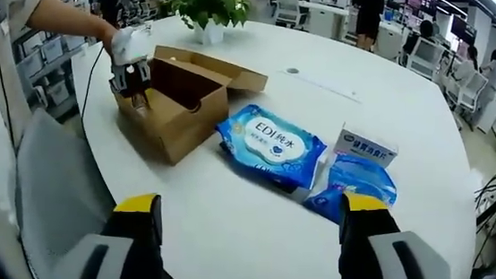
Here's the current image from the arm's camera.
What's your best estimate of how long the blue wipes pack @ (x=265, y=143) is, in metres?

0.17 m

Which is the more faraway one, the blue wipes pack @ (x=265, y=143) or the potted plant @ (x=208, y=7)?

the potted plant

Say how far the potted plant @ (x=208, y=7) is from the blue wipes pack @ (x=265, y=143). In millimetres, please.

654 mm

